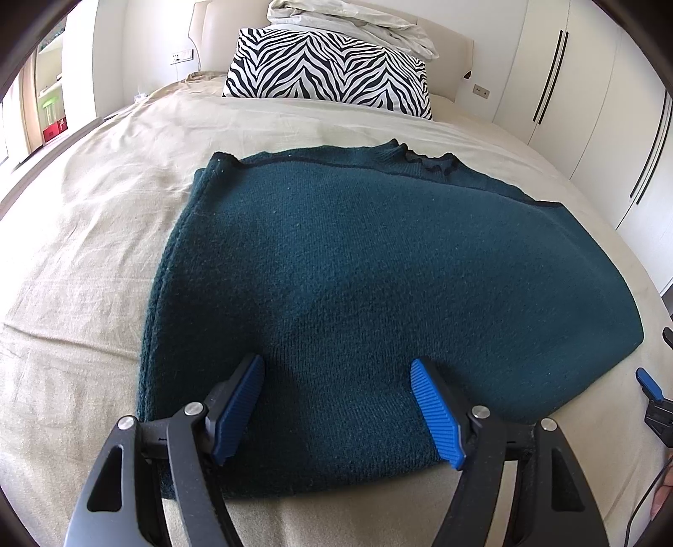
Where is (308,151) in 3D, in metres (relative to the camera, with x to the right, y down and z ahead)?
(-0.027, -0.139, 0.230)

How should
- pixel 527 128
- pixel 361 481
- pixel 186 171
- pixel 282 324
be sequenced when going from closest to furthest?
pixel 361 481 < pixel 282 324 < pixel 186 171 < pixel 527 128

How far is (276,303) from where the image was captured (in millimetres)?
120

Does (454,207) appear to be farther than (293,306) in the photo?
Yes

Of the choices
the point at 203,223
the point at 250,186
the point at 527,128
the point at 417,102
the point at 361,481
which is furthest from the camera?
the point at 527,128

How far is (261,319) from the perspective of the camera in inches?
4.54

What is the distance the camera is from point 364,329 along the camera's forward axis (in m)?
0.117

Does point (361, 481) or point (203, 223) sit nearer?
point (361, 481)

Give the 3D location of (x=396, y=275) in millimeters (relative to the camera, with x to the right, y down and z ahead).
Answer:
(32, -8, 135)

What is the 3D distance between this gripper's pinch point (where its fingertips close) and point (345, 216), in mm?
86

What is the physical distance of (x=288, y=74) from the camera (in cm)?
48.9

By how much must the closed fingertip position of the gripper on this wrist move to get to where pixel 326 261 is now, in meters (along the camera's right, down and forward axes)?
(-0.005, -0.050, 0.005)

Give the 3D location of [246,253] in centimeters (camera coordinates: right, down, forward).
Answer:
(-4.9, -2.0, 13.4)

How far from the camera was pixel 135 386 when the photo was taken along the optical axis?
0.086 metres

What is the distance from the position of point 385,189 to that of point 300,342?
0.438 feet

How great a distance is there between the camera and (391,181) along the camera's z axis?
195mm

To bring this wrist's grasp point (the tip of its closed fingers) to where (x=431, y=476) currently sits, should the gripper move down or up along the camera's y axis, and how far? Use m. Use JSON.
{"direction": "down", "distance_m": 0.047}

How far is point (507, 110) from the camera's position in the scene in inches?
56.81

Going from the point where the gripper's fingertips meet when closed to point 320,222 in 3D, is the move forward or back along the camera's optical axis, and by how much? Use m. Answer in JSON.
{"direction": "forward", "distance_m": 0.022}

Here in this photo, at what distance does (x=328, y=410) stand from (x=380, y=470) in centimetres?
3.3

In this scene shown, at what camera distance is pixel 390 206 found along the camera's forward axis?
171 mm

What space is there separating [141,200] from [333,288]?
0.188 m

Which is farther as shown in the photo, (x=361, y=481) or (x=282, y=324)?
(x=282, y=324)

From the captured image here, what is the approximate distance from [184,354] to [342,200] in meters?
0.134

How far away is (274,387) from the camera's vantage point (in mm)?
100

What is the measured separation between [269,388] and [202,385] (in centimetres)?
2.9

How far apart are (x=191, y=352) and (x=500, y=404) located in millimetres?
151
